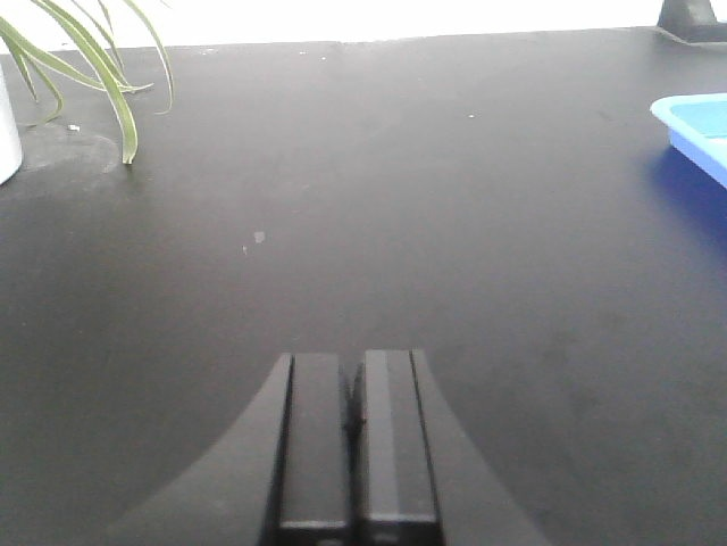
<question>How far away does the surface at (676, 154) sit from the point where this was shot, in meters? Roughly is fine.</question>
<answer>0.47 m</answer>
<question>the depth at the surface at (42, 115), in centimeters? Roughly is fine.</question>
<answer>59 cm</answer>
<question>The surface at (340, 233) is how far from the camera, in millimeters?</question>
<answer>396 mm</answer>
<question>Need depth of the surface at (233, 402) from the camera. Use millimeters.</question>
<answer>278 mm</answer>
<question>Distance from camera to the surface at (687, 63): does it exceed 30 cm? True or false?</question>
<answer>true</answer>
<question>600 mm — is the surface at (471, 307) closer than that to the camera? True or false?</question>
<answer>true</answer>
